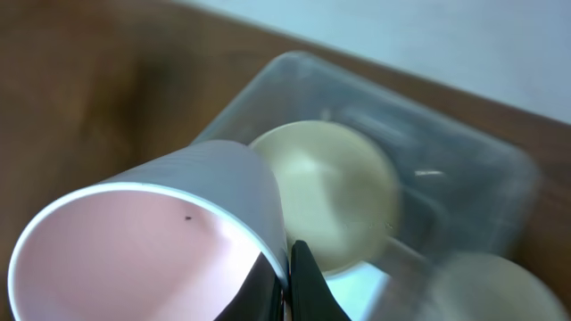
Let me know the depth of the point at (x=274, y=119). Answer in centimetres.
45.0

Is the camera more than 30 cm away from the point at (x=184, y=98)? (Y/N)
Y.

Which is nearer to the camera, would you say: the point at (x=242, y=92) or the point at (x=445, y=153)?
point at (x=445, y=153)

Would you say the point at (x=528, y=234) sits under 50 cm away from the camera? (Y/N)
Y.

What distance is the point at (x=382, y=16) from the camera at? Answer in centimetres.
44.0

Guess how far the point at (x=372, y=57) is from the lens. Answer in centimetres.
49.8

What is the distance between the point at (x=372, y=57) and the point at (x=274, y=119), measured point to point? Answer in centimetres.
20.9

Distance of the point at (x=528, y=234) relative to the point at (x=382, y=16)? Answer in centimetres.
35.3

